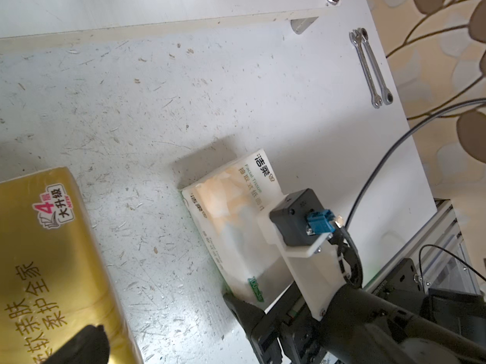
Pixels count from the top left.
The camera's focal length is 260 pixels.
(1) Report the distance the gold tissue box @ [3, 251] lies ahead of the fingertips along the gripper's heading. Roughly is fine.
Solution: roughly 2 inches
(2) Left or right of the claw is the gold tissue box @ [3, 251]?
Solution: left
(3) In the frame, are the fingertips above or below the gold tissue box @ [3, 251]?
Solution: below
